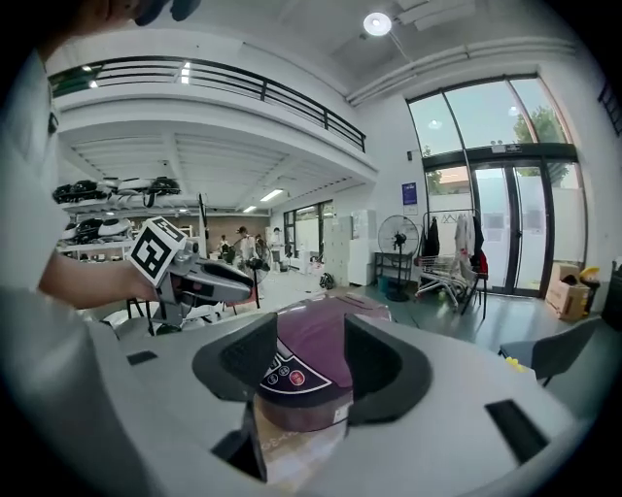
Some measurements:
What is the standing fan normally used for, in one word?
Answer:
Cooling
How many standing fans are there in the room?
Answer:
One fan
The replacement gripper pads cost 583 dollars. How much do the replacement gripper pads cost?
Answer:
583 dollars
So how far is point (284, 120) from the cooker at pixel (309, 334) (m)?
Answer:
2.2 m.
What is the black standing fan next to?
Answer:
The fan is next to the rack with clothes hanging on it.
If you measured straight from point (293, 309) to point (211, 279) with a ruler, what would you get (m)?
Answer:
0.2 m.
